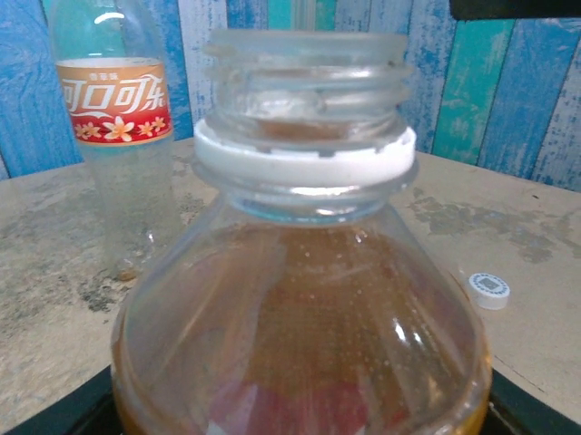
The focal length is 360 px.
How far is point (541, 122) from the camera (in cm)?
51.2
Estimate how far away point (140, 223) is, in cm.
26.1
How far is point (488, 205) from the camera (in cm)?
42.2
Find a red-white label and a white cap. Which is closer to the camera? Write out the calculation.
Red-white label: pixel (115, 97), depth ≈ 20.3 cm
White cap: pixel (491, 292), depth ≈ 26.5 cm
Depths: 20.3 < 26.5
Closer: red-white label
